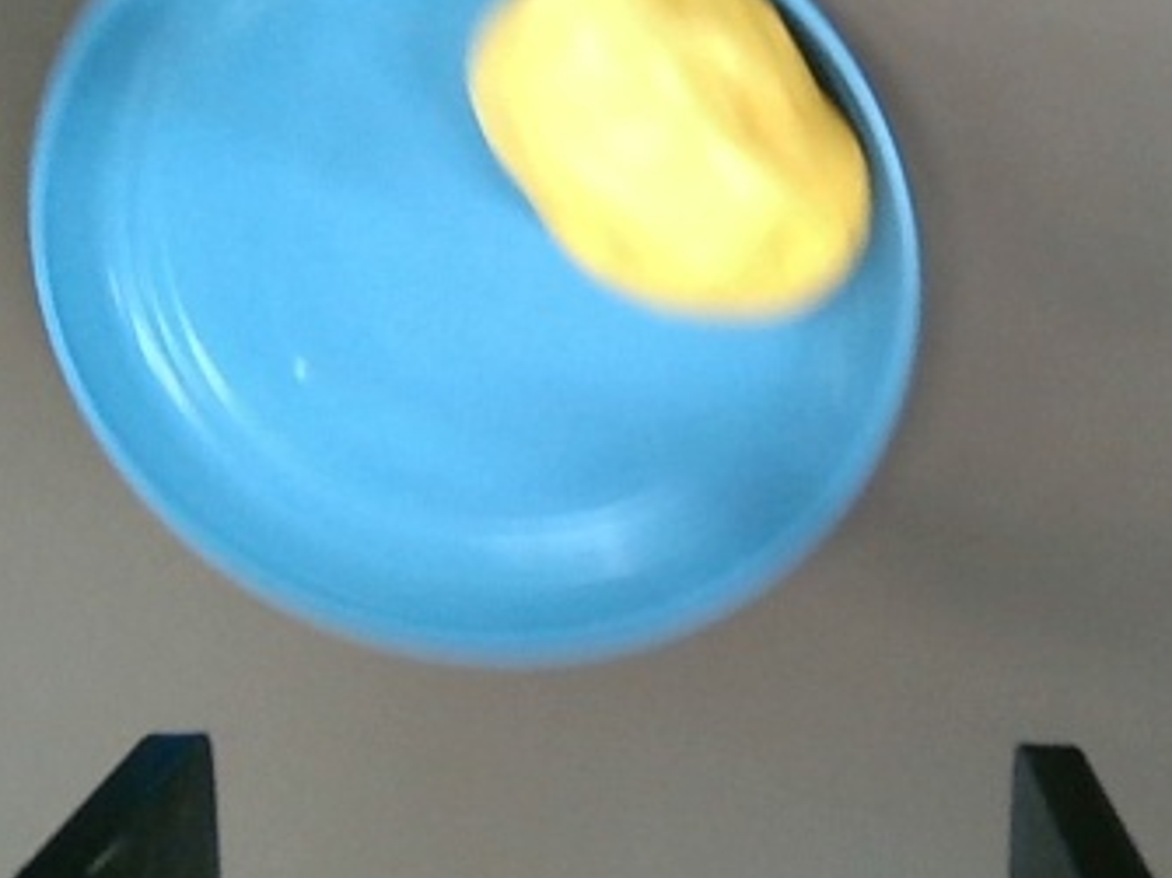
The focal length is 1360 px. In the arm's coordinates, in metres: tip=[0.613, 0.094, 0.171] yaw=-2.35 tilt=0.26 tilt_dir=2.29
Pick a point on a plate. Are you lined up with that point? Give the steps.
Plate: pixel (323, 327)
Going straight down, the gripper lands at: (674, 260)
Error right in the picture ≈ -0.084 m
Error up in the picture ≈ -0.013 m
Picture right, in the arm's axes = (cos(yaw), sin(yaw)) = (cos(-2.35), sin(-2.35)) = (-0.703, -0.711)
Picture up, in the arm's axes = (-sin(yaw), cos(yaw)) = (0.711, -0.703)
Move = error right × picture right + error up × picture up = -0.084 × (-0.703, -0.711) + (-0.013) × (0.711, -0.703) = (0.050, 0.069) m
Target = tip + move = (0.613, 0.094) + (0.050, 0.069) = (0.663, 0.163) m
Length of the move = √(0.050² + 0.069²) = 0.085 m
Lined up (within 0.02 m)? 0.085 ≥ 0.02, so no
